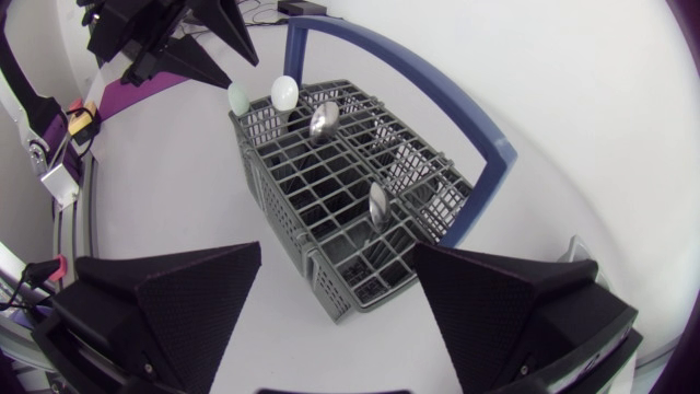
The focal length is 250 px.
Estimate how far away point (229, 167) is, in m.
0.330
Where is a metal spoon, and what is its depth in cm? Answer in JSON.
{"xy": [324, 125], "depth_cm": 18.9}
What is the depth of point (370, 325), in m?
0.226
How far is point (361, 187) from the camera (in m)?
0.188
